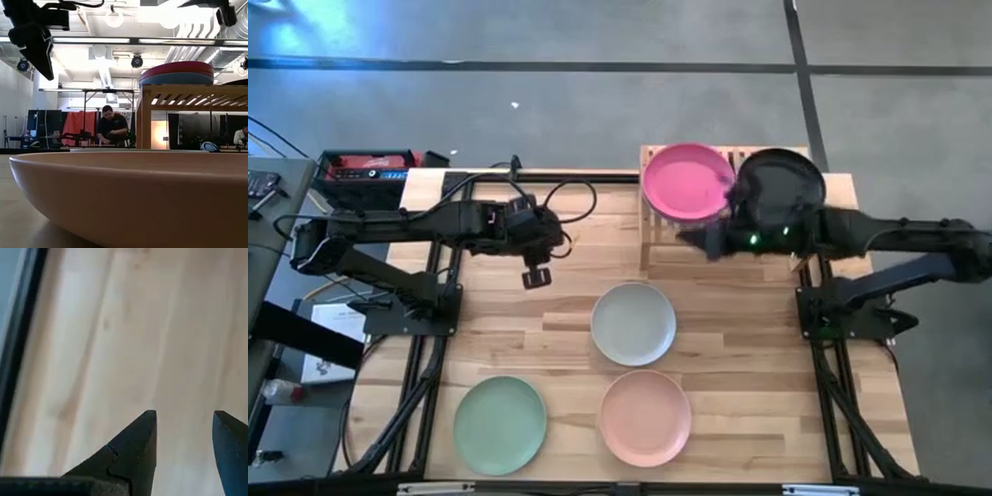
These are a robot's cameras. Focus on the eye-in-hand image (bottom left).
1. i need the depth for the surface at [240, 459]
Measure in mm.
That's 74 millimeters.
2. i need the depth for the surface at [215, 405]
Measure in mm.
That's 263 millimeters.
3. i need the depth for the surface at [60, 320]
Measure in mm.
That's 355 millimeters.
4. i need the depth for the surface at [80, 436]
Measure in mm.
That's 327 millimeters.
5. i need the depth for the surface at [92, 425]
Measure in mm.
That's 322 millimeters.
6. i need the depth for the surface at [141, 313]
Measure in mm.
That's 308 millimeters.
